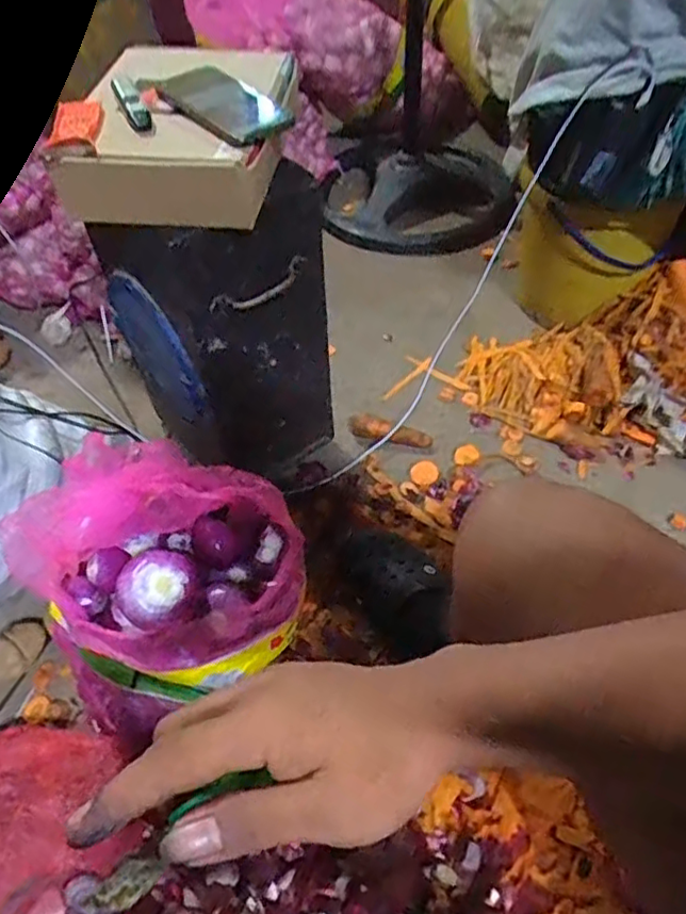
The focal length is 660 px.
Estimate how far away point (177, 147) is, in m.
0.69
